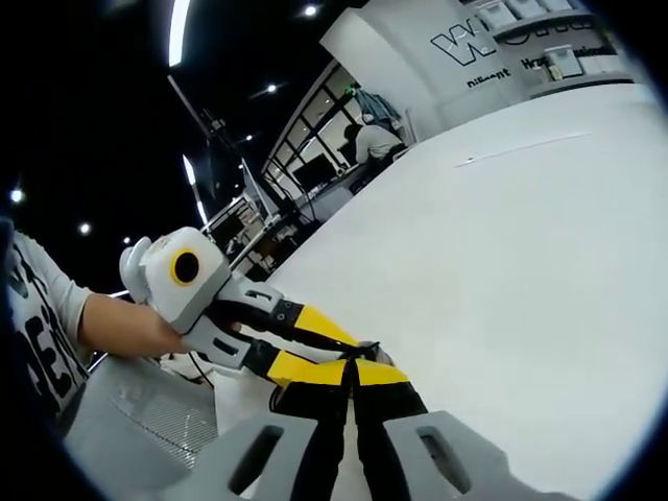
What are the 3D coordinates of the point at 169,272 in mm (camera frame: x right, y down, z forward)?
(-124, 11, 122)

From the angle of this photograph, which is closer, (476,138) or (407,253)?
(407,253)

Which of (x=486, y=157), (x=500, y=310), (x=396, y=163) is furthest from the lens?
(x=396, y=163)

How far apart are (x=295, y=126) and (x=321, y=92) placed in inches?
41.19

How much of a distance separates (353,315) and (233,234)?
133.32 inches

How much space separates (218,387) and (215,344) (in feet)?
0.68

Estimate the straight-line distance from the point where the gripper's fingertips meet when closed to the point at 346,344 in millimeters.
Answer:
16

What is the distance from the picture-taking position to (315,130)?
365.8cm

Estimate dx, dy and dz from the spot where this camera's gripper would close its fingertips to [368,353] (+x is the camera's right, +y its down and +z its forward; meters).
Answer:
(0.013, 0.000, 0.007)

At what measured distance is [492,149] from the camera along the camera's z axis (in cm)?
31.4

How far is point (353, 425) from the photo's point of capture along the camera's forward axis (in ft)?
0.36

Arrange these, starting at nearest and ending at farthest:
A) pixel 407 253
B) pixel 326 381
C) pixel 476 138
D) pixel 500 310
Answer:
1. pixel 326 381
2. pixel 500 310
3. pixel 407 253
4. pixel 476 138

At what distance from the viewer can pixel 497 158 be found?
0.28m

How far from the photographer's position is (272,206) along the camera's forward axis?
0.71 meters

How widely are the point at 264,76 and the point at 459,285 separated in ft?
12.22

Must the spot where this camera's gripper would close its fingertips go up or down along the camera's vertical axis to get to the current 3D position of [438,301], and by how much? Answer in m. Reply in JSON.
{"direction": "up", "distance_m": 0.028}

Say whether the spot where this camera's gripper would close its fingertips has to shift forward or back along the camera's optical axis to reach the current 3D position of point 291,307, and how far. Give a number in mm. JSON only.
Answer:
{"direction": "forward", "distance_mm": 35}

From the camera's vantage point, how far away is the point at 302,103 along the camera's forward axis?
3193 mm

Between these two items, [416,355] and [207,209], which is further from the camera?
[207,209]

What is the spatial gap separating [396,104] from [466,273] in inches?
97.63

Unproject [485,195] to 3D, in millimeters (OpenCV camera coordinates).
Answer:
(173, -74, 221)

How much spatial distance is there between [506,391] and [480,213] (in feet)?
0.61

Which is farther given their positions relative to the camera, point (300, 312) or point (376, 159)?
point (376, 159)

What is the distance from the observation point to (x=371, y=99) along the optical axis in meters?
1.90

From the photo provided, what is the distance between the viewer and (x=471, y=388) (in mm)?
86

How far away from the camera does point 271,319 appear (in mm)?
154

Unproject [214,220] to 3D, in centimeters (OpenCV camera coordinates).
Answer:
(-296.3, -83.7, 444.3)
